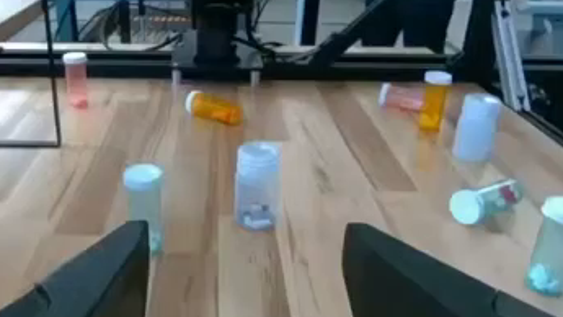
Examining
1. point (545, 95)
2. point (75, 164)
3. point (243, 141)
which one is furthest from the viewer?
point (545, 95)

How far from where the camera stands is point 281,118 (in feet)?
2.04

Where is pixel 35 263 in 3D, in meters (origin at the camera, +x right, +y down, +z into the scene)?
(-0.174, 0.074, 0.352)

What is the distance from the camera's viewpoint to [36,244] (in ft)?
1.22

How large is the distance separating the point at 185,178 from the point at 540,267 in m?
0.28

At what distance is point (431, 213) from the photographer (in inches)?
17.97

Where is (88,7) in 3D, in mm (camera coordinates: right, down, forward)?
(-800, -628, 2100)

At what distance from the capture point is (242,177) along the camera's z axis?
1.298 feet

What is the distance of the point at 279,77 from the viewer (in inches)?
29.57

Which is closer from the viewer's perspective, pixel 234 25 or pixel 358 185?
pixel 358 185

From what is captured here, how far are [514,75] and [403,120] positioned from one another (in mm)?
180

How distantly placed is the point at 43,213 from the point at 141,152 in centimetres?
13.0

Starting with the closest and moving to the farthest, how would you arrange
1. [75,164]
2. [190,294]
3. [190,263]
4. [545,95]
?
1. [190,294]
2. [190,263]
3. [75,164]
4. [545,95]

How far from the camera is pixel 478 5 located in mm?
744

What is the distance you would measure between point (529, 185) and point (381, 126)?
16.5 cm

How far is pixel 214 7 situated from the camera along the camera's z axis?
0.70 metres

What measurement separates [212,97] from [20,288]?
1.269 ft

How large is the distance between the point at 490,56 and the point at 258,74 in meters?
0.32

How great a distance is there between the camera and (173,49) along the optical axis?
0.76 meters

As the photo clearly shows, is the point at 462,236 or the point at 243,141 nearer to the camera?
the point at 462,236

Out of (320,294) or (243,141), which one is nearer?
(320,294)

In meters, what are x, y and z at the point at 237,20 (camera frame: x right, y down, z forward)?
(-0.062, -0.188, 0.718)

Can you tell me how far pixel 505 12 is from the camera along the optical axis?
733 mm
